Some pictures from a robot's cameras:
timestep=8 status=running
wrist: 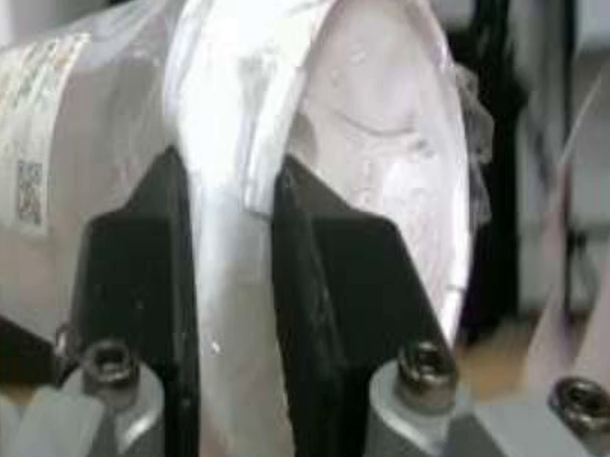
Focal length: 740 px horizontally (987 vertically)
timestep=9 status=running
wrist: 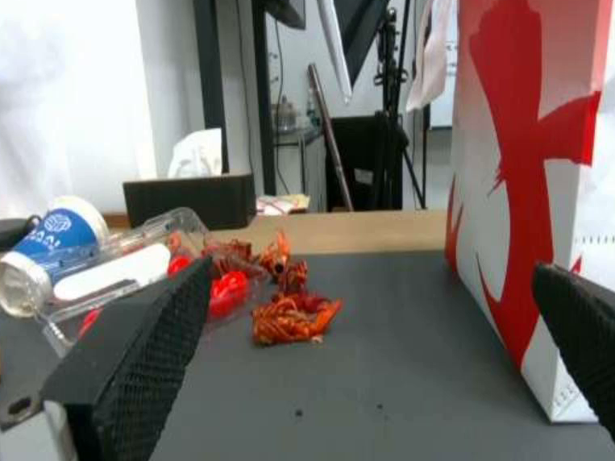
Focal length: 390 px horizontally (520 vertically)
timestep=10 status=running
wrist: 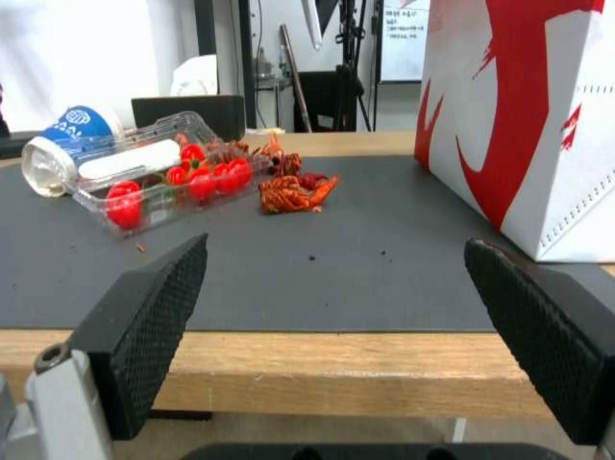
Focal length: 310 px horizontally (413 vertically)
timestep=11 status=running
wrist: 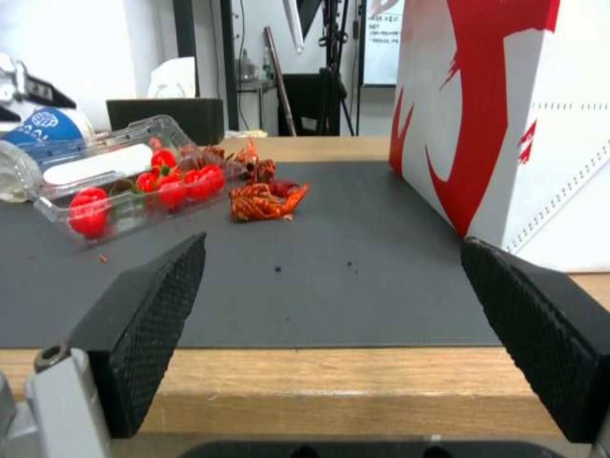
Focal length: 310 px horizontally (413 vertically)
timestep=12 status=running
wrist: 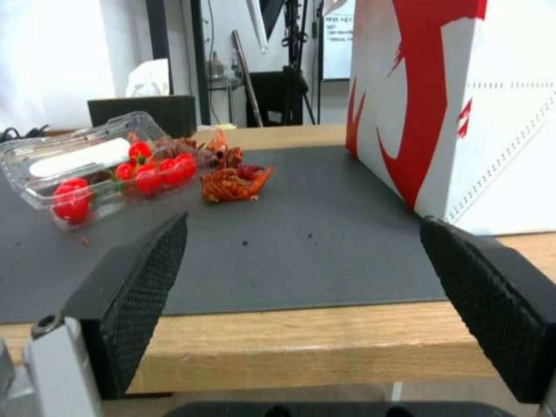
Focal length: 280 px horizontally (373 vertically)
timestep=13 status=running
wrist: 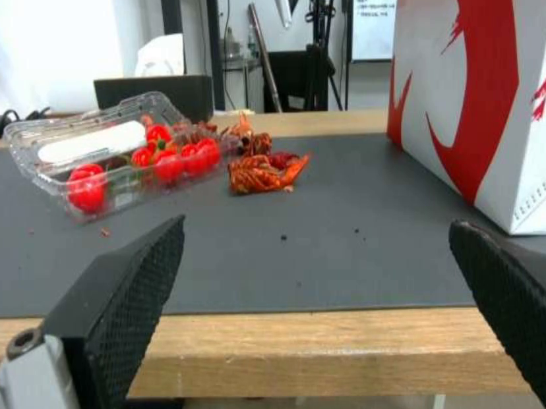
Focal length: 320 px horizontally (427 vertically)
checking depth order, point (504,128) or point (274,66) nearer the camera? point (504,128)
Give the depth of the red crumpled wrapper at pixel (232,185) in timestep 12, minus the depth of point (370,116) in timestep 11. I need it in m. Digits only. -2.371
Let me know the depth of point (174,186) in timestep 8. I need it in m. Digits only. 0.121
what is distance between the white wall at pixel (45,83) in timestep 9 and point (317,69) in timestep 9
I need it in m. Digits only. 2.045
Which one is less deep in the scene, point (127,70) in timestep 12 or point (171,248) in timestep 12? point (171,248) in timestep 12
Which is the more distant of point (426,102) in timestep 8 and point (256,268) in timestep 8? point (426,102) in timestep 8
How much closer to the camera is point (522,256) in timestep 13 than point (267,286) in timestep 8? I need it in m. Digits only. 0.046
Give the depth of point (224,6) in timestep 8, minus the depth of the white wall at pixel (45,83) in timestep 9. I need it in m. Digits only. -0.727
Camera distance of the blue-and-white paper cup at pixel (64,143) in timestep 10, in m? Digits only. 0.398
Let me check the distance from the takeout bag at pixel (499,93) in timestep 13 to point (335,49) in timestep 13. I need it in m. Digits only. 2.435
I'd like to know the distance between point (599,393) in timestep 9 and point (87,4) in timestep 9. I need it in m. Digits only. 0.955
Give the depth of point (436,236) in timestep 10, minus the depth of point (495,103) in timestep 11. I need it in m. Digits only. 0.048
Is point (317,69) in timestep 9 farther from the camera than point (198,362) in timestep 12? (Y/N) Y
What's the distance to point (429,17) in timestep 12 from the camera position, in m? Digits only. 0.244
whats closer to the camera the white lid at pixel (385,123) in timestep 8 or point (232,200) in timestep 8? point (232,200) in timestep 8
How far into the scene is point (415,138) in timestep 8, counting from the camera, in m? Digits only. 0.169
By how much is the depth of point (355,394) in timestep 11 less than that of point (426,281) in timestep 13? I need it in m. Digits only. 0.043
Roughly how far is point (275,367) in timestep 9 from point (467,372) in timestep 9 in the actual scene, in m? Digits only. 0.164
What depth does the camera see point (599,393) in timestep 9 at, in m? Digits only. 0.088
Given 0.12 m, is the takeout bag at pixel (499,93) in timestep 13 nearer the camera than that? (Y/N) N
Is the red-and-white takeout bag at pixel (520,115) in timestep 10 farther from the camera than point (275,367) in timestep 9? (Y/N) N
